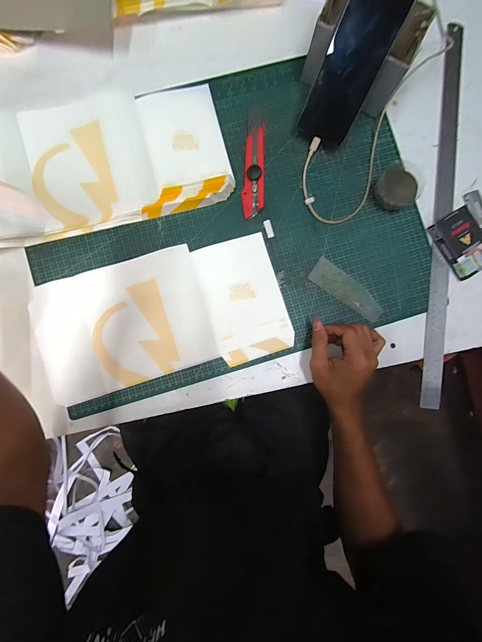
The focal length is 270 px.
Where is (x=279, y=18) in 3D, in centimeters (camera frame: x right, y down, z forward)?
(6.3, -50.1, 44.2)

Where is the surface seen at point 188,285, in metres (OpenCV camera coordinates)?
(-0.078, -0.052, 0.397)

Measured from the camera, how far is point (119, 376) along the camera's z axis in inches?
15.24

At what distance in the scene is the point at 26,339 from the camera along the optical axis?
394 mm

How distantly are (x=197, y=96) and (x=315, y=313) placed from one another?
0.379 meters

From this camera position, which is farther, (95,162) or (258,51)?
(258,51)

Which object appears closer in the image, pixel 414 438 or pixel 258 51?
pixel 258 51

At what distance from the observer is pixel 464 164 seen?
446 mm

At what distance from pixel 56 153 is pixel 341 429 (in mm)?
574

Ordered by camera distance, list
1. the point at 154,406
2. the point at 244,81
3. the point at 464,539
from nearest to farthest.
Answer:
the point at 154,406
the point at 244,81
the point at 464,539

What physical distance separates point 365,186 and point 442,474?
1.243 meters

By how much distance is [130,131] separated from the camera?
1.307ft

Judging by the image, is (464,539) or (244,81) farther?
(464,539)

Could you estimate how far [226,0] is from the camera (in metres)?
0.421

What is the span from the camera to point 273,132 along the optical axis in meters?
0.417

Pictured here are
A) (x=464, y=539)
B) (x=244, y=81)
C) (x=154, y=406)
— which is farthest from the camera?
(x=464, y=539)

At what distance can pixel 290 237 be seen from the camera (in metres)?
0.413

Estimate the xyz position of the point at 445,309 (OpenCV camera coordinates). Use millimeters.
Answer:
(318, -18, 416)

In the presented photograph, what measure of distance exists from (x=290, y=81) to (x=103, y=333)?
49.2cm

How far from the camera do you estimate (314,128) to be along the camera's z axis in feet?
1.355

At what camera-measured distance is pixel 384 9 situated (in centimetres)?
32.4

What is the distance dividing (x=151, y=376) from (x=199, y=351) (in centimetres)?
7.7

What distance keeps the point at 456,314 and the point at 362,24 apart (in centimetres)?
41.4
